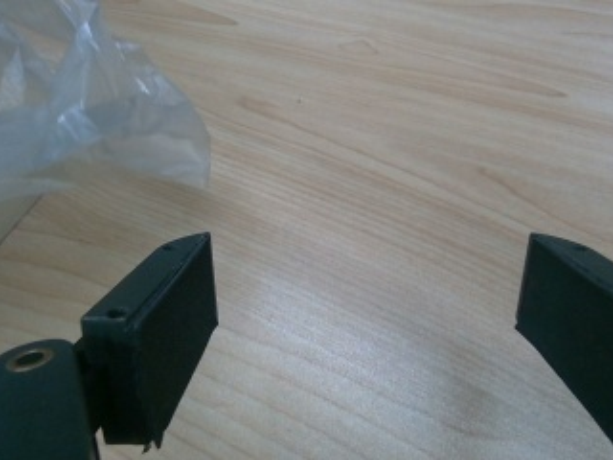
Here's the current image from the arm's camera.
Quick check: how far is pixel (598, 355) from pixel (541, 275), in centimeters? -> 2.0
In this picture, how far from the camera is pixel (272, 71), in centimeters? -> 21.3
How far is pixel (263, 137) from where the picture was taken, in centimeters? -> 19.1
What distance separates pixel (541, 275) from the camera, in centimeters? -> 8.5
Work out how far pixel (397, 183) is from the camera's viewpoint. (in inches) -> 6.7
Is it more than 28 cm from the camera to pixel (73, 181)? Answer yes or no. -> No
